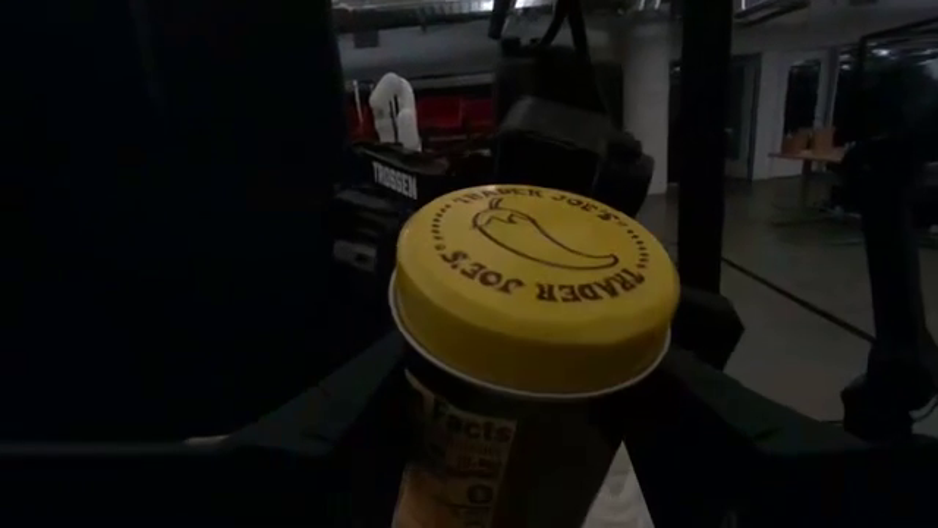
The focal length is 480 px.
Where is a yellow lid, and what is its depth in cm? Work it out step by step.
Position in the image: (535, 288)
Edges: (395, 272), (674, 309)
Size in the image = √((674 − 395)² + (309 − 272)²) = 281 px
True size ≈ 4.3 cm
Distance = focal length × true size ÷ size in the image = 480 × 4.3 ÷ 281 = 7.3 cm
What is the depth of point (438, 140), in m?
3.03
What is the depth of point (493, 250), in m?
0.08
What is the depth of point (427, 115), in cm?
317.8
